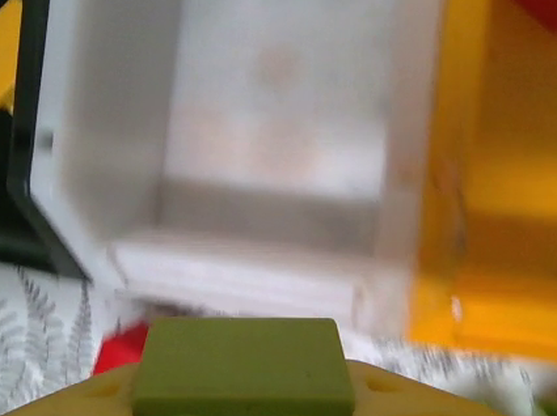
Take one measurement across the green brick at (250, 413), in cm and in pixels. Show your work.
Real size ≈ 3.1 cm
Endpoints: (134, 413), (351, 413)
Apparent size = 351 − 134 = 217 px
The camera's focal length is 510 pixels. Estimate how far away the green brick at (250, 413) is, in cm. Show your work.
Distance from the camera = focal length × real size ÷ apparent size = 510 × 3.1 ÷ 217 = 7.3 cm
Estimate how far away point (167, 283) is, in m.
0.198
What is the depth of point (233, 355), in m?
0.080
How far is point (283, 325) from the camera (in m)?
0.087
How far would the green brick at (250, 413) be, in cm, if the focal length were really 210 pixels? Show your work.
Distance from the camera = focal length × real size ÷ apparent size = 210 × 3.1 ÷ 217 = 3.0 cm
